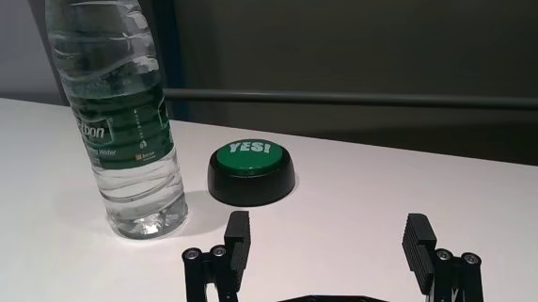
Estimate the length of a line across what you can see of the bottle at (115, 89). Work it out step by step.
True span ≈ 5.8 cm
Endpoints: (69, 100), (159, 79)
Apparent span = √((159 − 69)² + (100 − 79)²) = 92 px
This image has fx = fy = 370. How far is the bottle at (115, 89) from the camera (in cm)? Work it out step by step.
Depth = focal length × true span ÷ apparent span = 370 × 5.8 ÷ 92 = 23.3 cm
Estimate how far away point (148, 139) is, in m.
0.27
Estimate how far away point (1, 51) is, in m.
0.57
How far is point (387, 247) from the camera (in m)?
0.29
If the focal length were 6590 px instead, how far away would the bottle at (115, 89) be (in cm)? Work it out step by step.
Depth = focal length × true span ÷ apparent span = 6590 × 5.8 ÷ 92 = 415.5 cm
